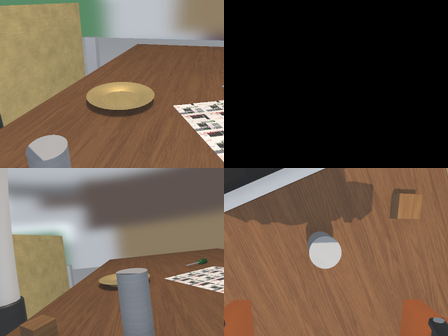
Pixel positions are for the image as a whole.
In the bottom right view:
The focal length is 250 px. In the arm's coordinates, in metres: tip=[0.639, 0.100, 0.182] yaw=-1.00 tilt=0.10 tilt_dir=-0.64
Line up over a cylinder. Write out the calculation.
Cylinder: at (324, 250)
Spot straight below the gripper: (312, 254)
Offset right in the picture ≈ 0.011 m
Offset up in the picture ≈ 0.018 m
Picture right, in the arm's axes = (cos(yaw), sin(yaw)) = (cos(-1.00), sin(-1.00)) = (0.540, -0.841)
Picture up, in the arm's axes = (-sin(yaw), cos(yaw)) = (0.841, 0.540)
Move = offset right * picture right + offset up * picture up = 0.011 * (0.540, -0.841) + 0.018 * (0.841, 0.540) = (0.021, 0.000) m
Target = tip + move = (0.639, 0.100) + (0.021, 0.000) = (0.660, 0.100) m
Distance to move = sqrt(0.021^2 + 0.000^2) = 0.021 m
Lined up already (within 0.02 m)? 0.021 >= 0.02, so no
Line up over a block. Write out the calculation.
Block: at (406, 206)
Spot straight below the gripper: (312, 254)
Offset right in the picture ≈ 0.127 m
Offset up in the picture ≈ 0.068 m
Picture right, in the arm's axes = (cos(yaw), sin(yaw)) = (cos(-1.00), sin(-1.00)) = (0.540, -0.841)
Picture up, in the arm's axes = (-sin(yaw), cos(yaw)) = (0.841, 0.540)
Move = offset right * picture right + offset up * picture up = 0.127 * (0.540, -0.841) + 0.068 * (0.841, 0.540) = (0.126, -0.070) m
Target = tip + move = (0.639, 0.100) + (0.126, -0.070) = (0.765, 0.030) m
Distance to move = sqrt(0.126^2 + (-0.070)^2) = 0.144 m
Lined up already (within 0.02 m)? 0.144 >= 0.02, so no
